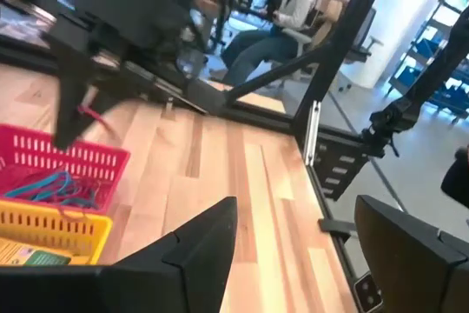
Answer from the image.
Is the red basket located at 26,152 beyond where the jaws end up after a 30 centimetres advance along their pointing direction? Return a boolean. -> False
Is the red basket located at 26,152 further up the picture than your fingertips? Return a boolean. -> True.
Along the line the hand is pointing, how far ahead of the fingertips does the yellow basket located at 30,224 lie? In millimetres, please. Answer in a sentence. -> The forward distance from the fingertips along the approach axis to the yellow basket located at 30,224 is 143 millimetres.
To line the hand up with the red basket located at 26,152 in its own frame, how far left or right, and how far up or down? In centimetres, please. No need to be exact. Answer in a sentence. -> To line the gripper up with the red basket located at 26,152 in its own frame, it should move 33 centimetres to the left and 6 centimetres down.
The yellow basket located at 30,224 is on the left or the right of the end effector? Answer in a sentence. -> Relative to my fingers, the yellow basket located at 30,224 is on my left.
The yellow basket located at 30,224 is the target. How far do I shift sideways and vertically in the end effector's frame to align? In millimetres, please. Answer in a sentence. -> To center the yellow basket located at 30,224 on the tool axis, the gripper moves 256 millimetres to the left and 102 millimetres down.
